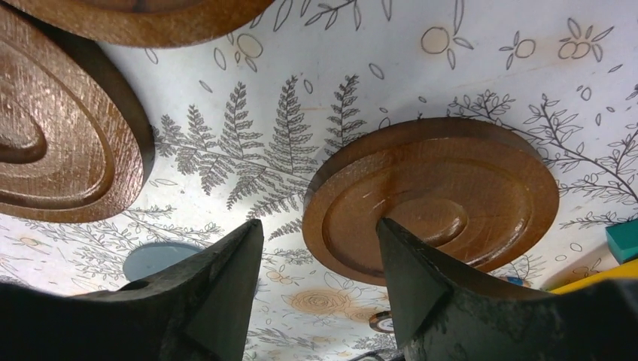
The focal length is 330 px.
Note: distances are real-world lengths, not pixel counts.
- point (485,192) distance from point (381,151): 4.6 cm.
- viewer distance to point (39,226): 17.3 cm.
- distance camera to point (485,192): 12.4 cm.
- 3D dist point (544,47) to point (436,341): 9.0 cm.
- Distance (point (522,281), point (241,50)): 20.6 cm.
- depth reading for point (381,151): 11.3 cm.
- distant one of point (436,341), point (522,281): Point (522,281).
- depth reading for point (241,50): 10.0 cm.
